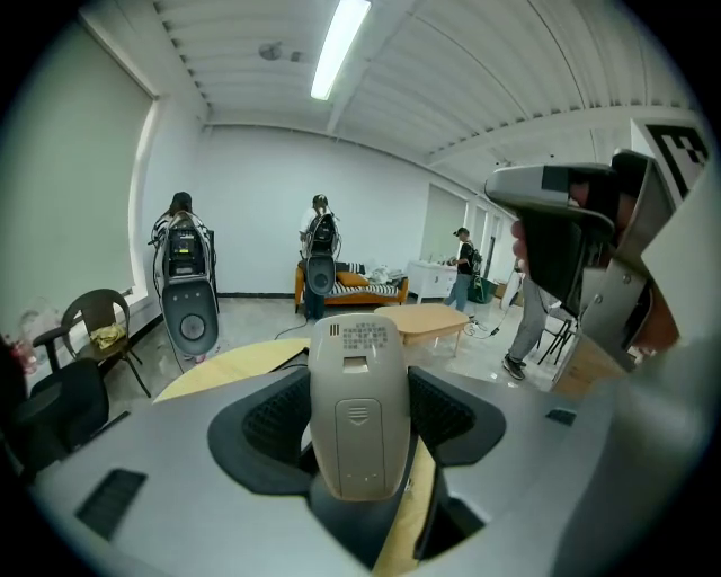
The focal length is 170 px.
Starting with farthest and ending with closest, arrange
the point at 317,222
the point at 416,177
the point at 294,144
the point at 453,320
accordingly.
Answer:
the point at 416,177 > the point at 294,144 > the point at 317,222 > the point at 453,320

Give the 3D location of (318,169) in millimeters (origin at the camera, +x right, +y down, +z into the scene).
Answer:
(-717, -1987, 2506)

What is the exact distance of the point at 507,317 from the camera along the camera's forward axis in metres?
3.271

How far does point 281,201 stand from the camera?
245.4 cm

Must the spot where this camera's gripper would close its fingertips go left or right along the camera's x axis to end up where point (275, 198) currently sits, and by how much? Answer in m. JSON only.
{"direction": "left", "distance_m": 1.383}

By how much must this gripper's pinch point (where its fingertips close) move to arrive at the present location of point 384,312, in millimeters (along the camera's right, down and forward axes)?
(209, 180, 1410)

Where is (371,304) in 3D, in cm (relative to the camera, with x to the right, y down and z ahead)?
(17.6, 30.2, 285.2)

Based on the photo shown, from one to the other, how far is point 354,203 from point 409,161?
1603 mm

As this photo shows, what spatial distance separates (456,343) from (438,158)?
133.09 inches

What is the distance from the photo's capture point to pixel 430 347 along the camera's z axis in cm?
189.1

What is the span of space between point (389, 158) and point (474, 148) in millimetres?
1586

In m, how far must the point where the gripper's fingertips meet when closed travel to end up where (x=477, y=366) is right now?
2.119

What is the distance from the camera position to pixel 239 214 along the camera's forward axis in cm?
226.1

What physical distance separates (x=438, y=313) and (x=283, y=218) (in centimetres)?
265.7

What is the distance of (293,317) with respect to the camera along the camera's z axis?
7.475 ft

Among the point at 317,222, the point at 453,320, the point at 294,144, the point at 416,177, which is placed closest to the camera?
the point at 453,320

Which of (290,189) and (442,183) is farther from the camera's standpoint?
(442,183)

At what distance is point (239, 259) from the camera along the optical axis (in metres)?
2.433

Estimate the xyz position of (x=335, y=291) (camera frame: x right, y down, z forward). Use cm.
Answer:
(-36.3, 6.1, 239.7)

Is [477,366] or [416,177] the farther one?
[416,177]

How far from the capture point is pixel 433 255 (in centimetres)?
393.4

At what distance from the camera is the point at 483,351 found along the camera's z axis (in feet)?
6.200

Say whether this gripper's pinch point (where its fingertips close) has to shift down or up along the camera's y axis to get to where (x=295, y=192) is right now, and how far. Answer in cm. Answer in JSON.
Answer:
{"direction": "up", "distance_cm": 161.6}

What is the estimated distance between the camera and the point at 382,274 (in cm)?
297.8

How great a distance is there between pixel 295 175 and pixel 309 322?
7.746ft

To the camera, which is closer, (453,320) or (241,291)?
(453,320)

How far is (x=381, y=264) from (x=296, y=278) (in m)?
1.752
